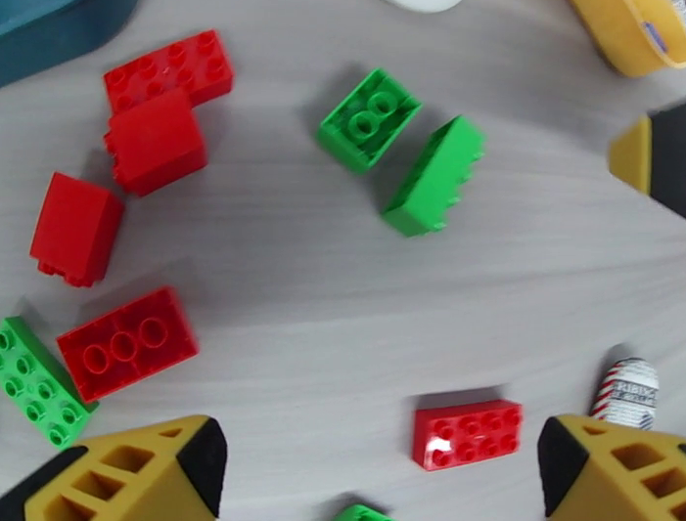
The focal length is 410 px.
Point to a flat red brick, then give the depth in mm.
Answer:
(469, 433), 203 mm

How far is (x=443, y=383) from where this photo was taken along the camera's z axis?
0.221 metres

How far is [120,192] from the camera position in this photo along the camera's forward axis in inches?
6.94

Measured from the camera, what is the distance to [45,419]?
0.136 meters

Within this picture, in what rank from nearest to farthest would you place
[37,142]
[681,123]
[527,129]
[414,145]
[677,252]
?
[681,123] → [37,142] → [414,145] → [527,129] → [677,252]

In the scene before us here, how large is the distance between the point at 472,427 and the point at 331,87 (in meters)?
0.203

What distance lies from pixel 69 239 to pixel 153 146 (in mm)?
54

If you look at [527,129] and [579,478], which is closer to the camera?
[579,478]

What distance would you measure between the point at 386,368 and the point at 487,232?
10.2 centimetres

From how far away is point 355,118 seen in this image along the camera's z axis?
0.194 meters

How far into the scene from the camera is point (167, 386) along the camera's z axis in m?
0.176

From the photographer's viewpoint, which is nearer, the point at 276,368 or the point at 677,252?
the point at 276,368

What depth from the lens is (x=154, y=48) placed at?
0.604 feet

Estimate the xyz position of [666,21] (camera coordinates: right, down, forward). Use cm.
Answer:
(36.5, -27.3, 28.4)

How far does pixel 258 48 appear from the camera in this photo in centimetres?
20.3

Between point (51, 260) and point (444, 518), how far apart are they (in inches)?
10.14

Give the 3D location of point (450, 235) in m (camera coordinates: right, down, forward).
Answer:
(0.061, -0.015, 0.231)

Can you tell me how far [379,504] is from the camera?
0.203m
